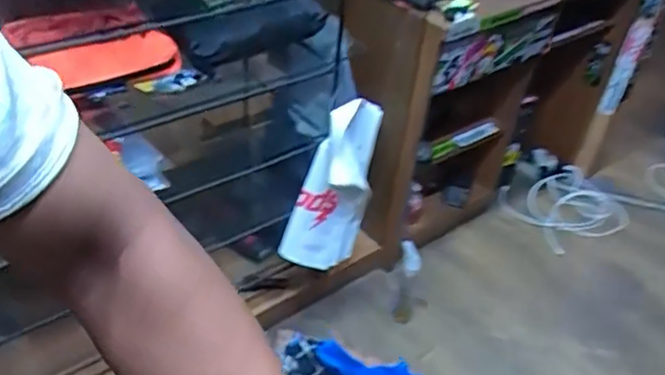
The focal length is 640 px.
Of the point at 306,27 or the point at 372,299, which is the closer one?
the point at 306,27

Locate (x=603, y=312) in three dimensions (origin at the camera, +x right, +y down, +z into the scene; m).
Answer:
(0.754, 0.348, 1.785)

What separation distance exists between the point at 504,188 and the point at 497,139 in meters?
0.352

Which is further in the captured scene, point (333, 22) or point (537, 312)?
point (537, 312)

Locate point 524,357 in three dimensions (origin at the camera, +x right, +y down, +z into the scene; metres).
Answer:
(0.495, 0.437, 1.652)

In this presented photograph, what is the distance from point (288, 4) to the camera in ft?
4.003

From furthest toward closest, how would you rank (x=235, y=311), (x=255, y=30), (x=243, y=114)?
(x=243, y=114)
(x=255, y=30)
(x=235, y=311)

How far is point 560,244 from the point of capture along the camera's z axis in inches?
76.61

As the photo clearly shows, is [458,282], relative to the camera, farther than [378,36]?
Yes

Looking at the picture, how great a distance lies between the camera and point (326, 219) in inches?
56.03

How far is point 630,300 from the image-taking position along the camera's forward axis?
1.820 metres

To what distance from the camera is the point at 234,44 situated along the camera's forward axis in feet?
4.196

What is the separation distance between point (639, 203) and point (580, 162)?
234mm

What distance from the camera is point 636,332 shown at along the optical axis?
1.742 metres

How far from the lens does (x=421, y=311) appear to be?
172.4cm

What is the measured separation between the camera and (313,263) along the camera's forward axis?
1453 mm

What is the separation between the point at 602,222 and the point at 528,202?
0.236m

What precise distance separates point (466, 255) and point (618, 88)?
68.7 centimetres

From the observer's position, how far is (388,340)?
5.499 feet

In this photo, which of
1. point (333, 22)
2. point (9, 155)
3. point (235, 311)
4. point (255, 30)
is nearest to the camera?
point (9, 155)

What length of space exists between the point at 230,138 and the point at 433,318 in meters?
0.730

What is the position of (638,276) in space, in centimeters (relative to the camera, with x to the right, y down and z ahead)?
(90.1, 26.0, 188.6)

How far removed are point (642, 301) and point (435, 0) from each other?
1.059 meters
